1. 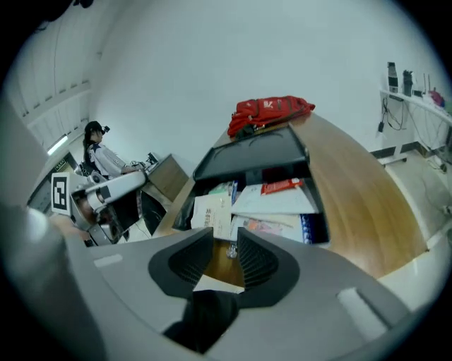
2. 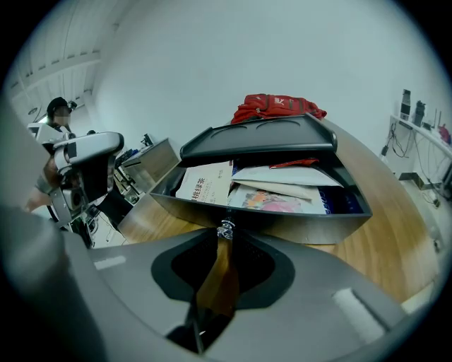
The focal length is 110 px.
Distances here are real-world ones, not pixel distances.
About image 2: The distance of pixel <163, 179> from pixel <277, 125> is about 22.8 centimetres.
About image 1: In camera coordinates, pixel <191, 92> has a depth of 77.4 centimetres.
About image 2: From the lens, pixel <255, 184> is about 13.3 centimetres away.
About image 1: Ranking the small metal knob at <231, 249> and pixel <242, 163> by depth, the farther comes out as pixel <242, 163>.
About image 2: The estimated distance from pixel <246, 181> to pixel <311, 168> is 8.7 centimetres.
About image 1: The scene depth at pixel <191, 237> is 8.0 centimetres.
